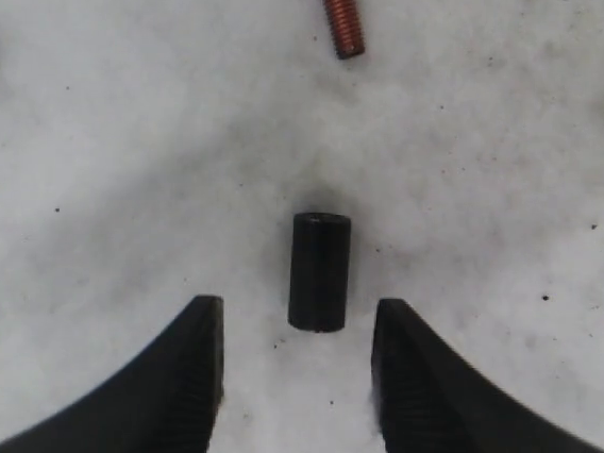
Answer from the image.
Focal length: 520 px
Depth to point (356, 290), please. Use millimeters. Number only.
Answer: 175
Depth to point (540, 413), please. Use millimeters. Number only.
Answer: 194
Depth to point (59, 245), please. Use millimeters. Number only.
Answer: 157
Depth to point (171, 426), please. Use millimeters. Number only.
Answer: 76
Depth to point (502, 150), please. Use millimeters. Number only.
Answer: 175
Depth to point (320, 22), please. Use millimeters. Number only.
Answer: 158
